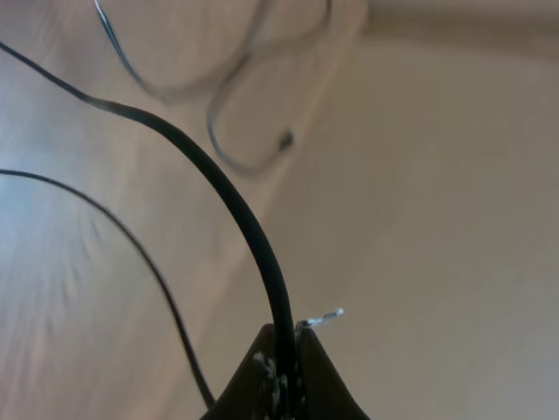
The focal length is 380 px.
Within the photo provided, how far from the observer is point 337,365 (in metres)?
0.521

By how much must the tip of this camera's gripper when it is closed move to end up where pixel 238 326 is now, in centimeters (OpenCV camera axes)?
(-7.1, 16.2, 54.6)

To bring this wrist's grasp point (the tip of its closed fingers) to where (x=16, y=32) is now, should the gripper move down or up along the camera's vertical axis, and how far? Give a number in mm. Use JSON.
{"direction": "up", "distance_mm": 200}

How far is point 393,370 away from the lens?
0.477 m

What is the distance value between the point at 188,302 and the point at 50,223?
0.841 feet

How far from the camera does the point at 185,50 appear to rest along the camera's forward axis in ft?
1.541

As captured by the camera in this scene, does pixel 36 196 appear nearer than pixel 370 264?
Yes

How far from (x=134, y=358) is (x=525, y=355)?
0.538 meters

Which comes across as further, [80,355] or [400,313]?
[80,355]

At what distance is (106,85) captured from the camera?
0.426 meters

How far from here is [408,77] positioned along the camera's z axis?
587 mm

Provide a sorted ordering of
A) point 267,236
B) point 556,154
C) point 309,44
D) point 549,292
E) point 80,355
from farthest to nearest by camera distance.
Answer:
point 267,236, point 309,44, point 80,355, point 556,154, point 549,292

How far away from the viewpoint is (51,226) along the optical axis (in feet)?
1.452

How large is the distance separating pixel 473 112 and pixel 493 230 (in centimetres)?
17.0

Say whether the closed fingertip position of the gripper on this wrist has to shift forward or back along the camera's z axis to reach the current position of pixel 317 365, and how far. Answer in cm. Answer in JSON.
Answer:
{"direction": "back", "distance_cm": 2.5}

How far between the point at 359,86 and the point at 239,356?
49.0 centimetres

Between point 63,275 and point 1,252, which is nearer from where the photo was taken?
point 1,252

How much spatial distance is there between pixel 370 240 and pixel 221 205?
234 mm

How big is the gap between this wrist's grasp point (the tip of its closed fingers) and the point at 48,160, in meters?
0.417

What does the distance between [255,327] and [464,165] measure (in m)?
0.401

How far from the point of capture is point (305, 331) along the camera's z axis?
0.284 feet

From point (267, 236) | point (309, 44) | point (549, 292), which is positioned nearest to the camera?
point (549, 292)

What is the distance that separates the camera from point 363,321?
20.41 inches

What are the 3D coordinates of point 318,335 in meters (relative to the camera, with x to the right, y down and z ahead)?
(0.057, 0.183, 0.549)

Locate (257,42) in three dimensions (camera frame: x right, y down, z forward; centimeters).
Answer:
(-3.0, -23.5, 53.3)

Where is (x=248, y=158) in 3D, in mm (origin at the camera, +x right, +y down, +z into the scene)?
(-48, -81, 598)

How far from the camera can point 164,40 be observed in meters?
0.449
